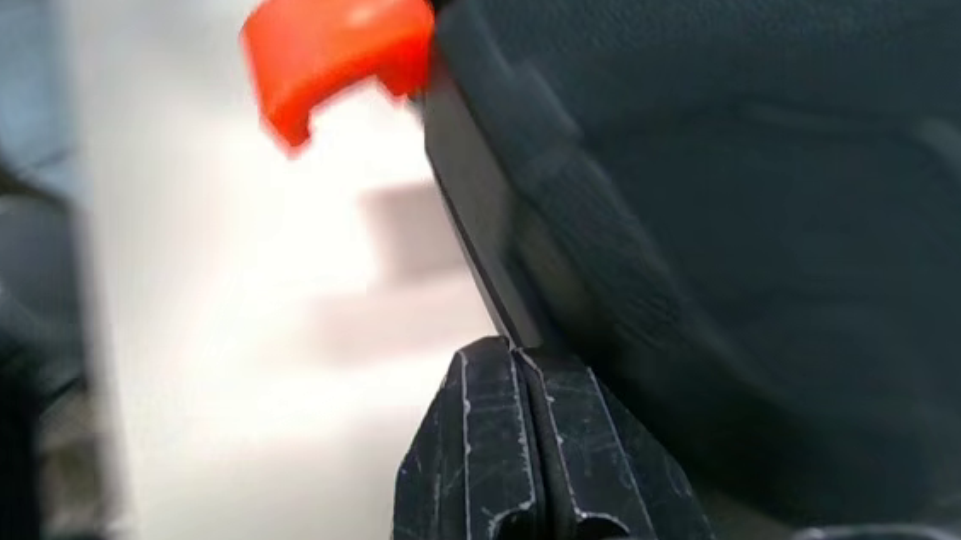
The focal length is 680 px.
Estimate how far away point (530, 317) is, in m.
0.107
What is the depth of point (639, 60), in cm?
10.5
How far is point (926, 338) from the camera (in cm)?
9.2
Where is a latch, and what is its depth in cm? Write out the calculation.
Position in the image: (343, 29)
Edge pixels: (255, 85), (428, 2)
Size in the image = √((428 - 255)² + (85 - 2)²) = 192 px
Real size ≈ 3.6 cm
Depth = focal length · real size / size in the image = 680 · 3.6 / 192 = 12.8 cm
